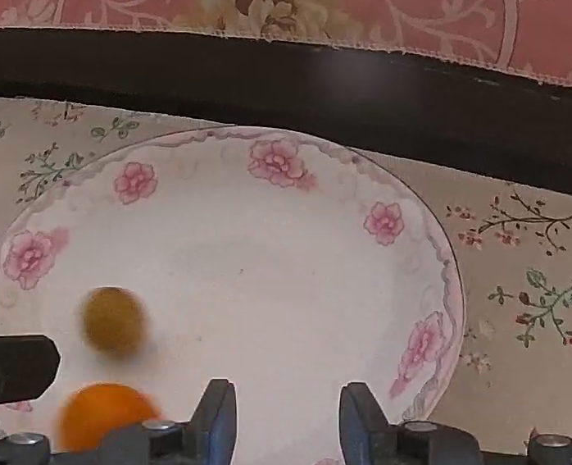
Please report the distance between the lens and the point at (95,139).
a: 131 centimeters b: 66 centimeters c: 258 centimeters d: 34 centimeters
d
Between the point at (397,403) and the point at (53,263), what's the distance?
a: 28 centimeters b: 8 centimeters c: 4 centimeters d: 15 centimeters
d
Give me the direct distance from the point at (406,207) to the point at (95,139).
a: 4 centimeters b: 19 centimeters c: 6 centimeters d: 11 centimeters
b
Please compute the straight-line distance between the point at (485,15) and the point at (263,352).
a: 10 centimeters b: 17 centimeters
b
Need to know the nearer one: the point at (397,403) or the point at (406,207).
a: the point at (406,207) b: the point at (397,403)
b
